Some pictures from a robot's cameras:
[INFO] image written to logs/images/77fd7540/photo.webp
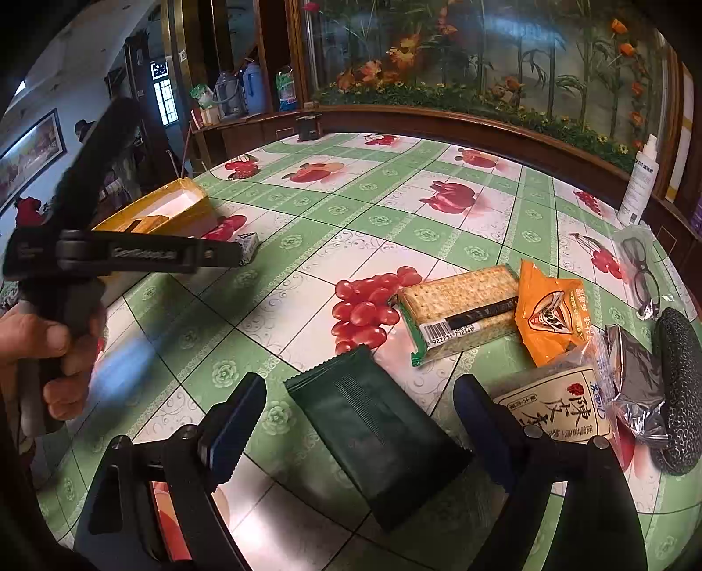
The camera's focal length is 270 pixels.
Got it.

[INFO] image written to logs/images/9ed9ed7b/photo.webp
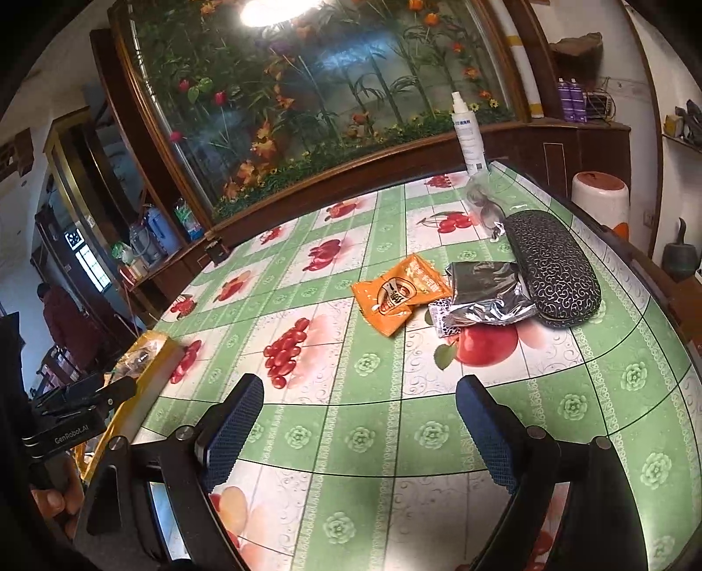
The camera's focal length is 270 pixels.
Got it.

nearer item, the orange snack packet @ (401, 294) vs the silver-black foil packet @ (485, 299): silver-black foil packet
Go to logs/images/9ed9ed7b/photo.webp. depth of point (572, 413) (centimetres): 12.1
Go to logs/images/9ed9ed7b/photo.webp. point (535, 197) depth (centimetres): 28.8
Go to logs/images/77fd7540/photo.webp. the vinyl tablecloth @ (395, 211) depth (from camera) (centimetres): 26.9
